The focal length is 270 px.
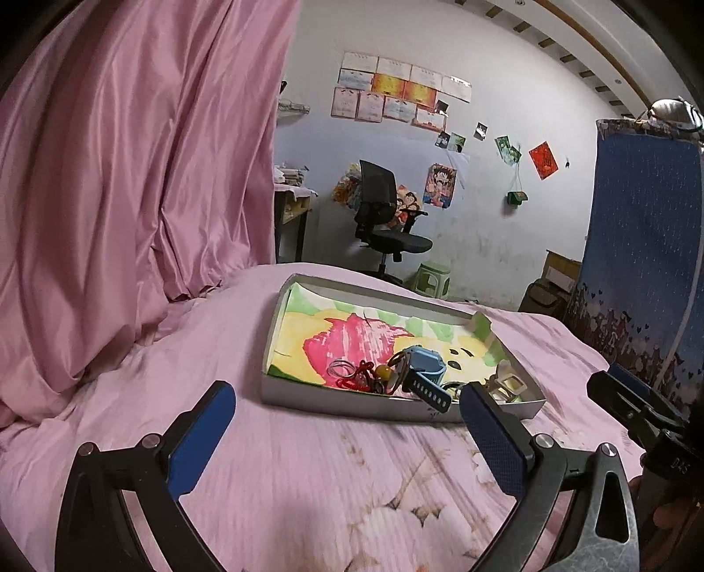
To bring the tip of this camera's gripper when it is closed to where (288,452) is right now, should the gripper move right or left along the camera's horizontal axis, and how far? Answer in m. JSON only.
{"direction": "left", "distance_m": 0.042}

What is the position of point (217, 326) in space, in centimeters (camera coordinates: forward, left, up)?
(31.1, 16.2, -2.5)

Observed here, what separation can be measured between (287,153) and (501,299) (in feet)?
7.876

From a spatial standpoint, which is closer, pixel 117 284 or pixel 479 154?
pixel 117 284

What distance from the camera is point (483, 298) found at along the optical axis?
2.420 metres

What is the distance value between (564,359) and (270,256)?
98.6 cm

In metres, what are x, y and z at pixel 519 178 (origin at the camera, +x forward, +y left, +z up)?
(1.966, -1.616, 1.205)

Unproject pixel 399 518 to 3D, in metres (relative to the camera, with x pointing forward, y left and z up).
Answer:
(0.132, -0.033, -0.134)

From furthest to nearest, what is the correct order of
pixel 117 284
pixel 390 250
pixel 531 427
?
pixel 390 250 > pixel 117 284 > pixel 531 427

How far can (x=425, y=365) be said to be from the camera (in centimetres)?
28.9

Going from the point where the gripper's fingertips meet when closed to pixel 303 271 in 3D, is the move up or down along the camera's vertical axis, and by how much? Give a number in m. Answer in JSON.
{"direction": "up", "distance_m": 0.117}

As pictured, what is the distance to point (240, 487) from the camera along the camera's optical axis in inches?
5.17

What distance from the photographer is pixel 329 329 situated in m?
0.364

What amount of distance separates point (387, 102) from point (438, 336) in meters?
2.154

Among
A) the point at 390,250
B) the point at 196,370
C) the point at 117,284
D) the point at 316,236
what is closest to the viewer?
the point at 196,370

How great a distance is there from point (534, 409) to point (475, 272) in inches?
90.92

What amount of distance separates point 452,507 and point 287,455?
128 millimetres

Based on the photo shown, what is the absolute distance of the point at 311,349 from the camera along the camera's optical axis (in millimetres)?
314

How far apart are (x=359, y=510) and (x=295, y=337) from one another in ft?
0.727

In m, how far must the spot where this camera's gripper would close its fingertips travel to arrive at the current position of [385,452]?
0.108

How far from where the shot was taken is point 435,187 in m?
2.028

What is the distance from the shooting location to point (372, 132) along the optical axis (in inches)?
72.41

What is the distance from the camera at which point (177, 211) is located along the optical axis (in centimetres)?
67.7

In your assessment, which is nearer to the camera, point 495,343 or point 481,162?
point 495,343

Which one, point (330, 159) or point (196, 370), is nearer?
point (196, 370)

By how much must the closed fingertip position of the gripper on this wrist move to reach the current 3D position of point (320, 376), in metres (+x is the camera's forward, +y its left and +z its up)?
(0.140, 0.027, -0.037)

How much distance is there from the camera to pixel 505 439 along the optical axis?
67 mm
